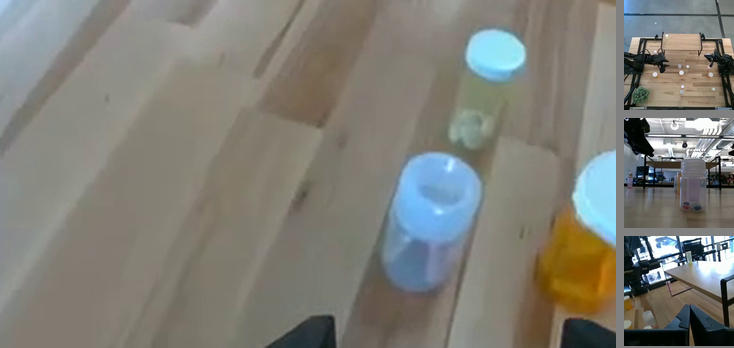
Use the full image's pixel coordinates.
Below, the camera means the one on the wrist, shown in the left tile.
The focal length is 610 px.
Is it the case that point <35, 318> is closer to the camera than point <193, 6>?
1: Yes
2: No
1
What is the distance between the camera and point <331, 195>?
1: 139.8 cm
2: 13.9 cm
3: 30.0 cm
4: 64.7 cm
3
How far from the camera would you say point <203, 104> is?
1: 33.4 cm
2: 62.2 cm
1
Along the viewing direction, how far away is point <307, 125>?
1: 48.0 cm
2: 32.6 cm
2
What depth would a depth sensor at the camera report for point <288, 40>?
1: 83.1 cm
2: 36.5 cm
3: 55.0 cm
2
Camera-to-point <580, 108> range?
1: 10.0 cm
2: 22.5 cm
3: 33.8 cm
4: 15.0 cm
3
